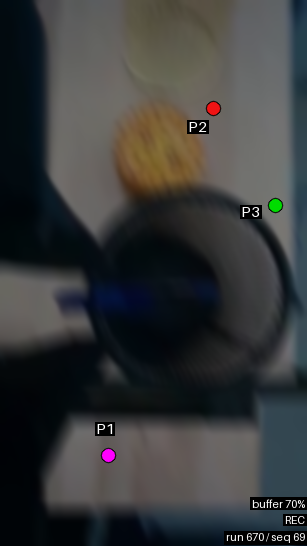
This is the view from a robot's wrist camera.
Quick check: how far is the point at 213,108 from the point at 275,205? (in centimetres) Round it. Approximately 9 cm.
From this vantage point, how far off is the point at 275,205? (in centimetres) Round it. Approximately 23 cm.
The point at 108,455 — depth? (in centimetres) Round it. Approximately 33 cm.
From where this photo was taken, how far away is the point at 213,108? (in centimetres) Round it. Approximately 23 cm.
